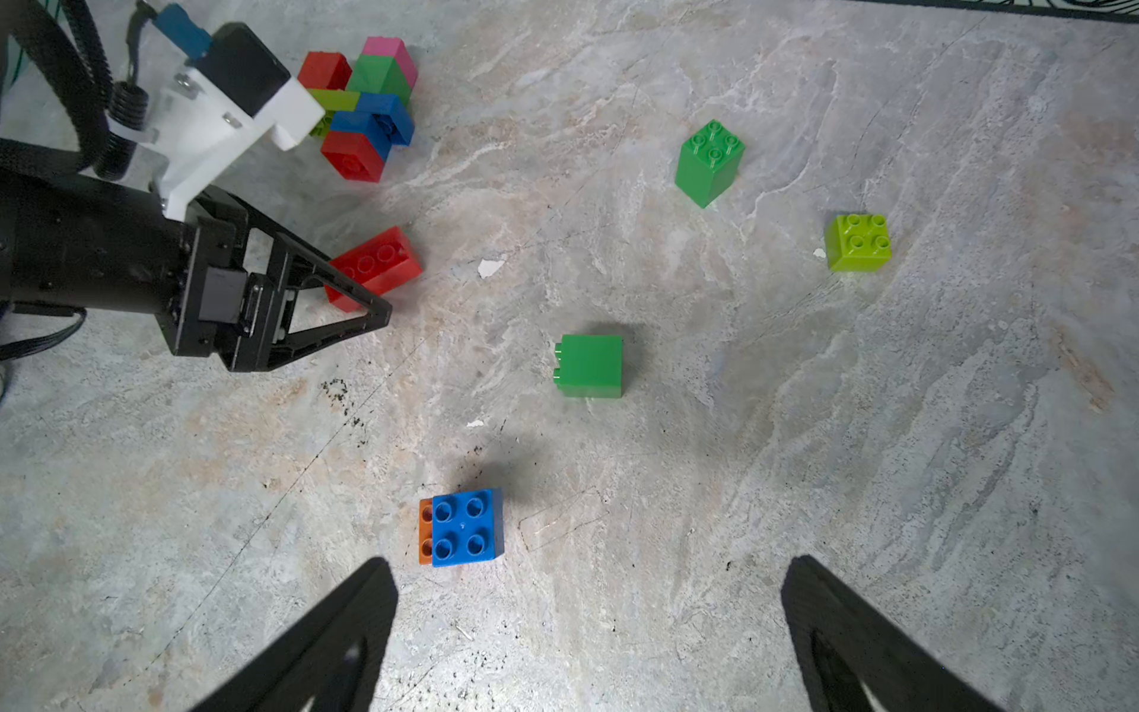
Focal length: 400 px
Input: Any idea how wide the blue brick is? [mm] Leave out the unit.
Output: 36
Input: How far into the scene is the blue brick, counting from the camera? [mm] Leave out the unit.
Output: 204
